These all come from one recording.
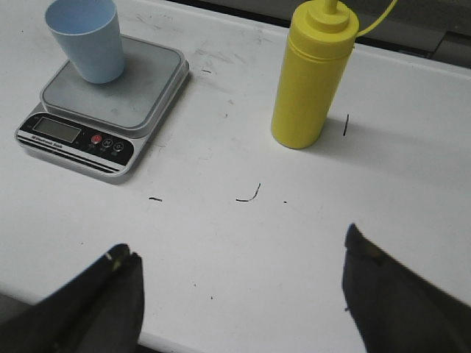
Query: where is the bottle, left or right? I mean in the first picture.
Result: right
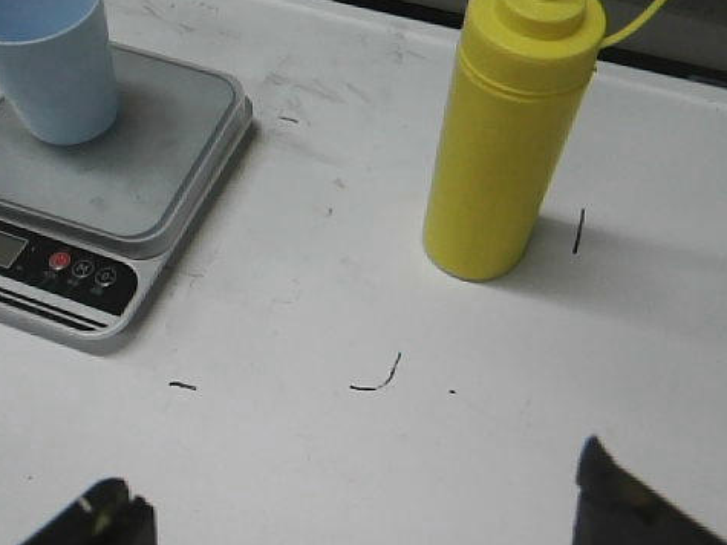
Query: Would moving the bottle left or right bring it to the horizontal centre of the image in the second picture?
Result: left
